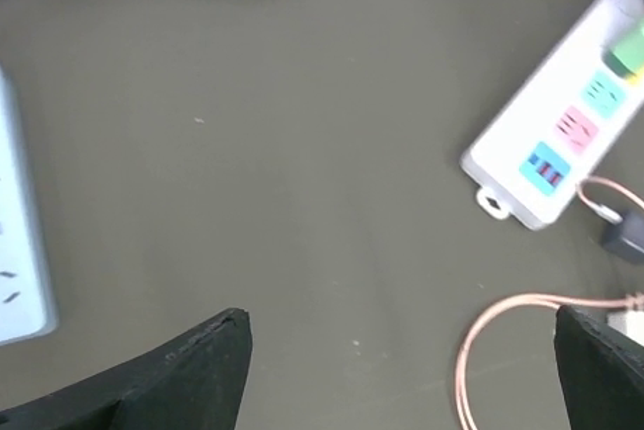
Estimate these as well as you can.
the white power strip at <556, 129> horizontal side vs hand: right
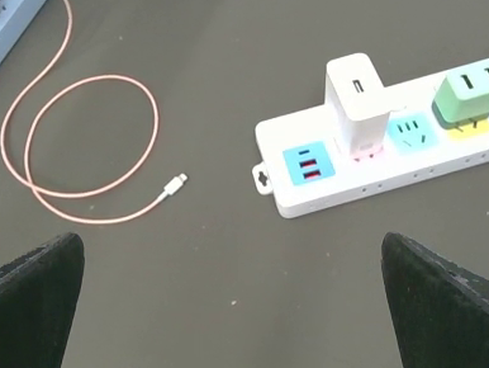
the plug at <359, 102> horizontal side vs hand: right
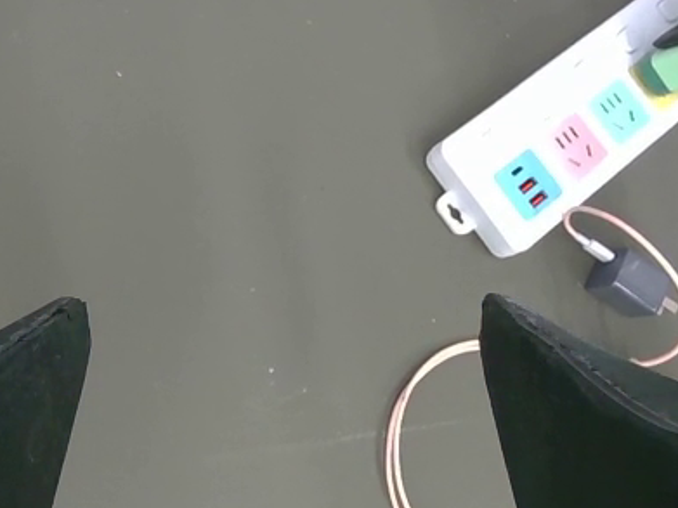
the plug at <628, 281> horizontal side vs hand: right
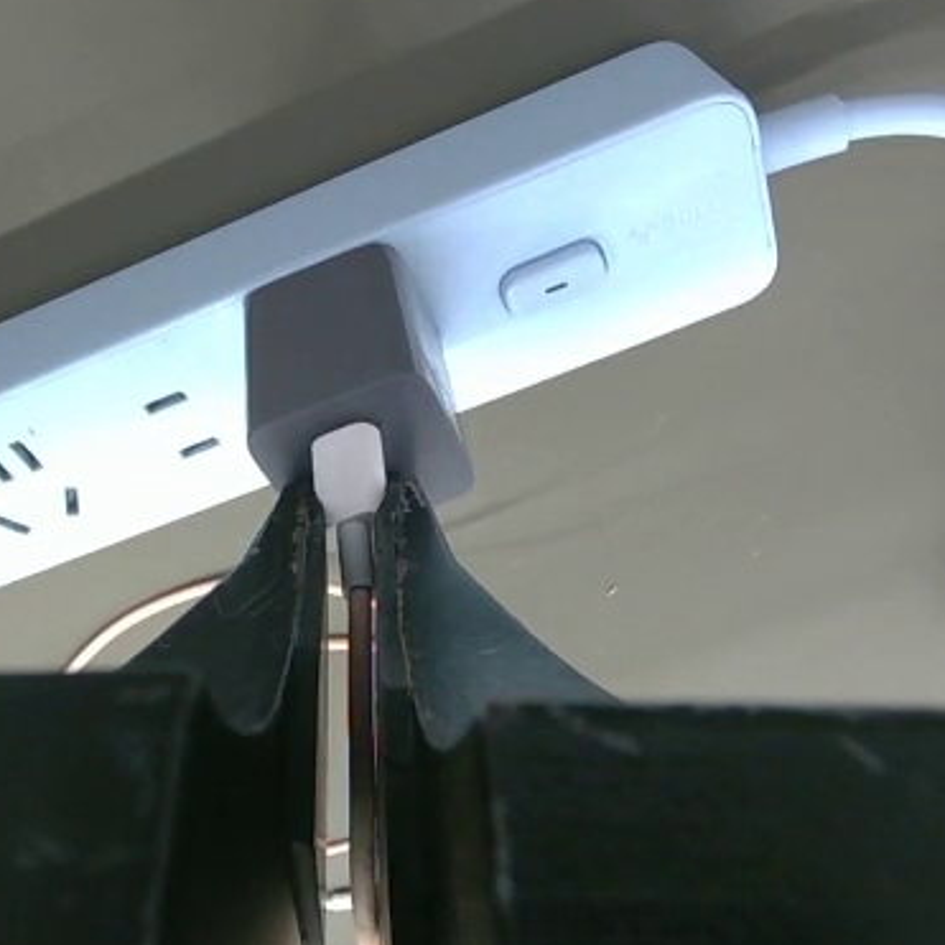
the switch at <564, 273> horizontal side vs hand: right
